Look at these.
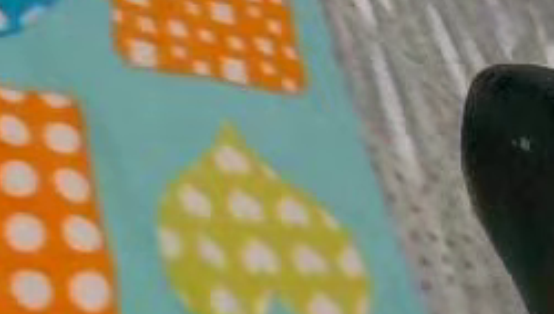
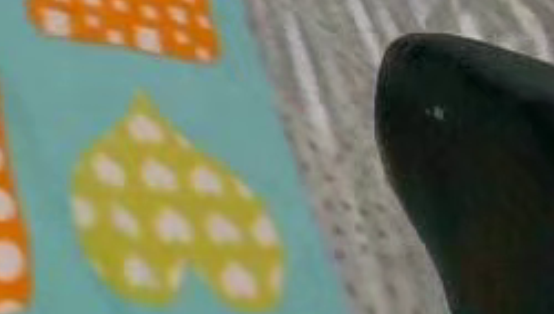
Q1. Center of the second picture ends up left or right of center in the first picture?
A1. Right.

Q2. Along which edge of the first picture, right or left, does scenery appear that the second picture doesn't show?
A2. Left.

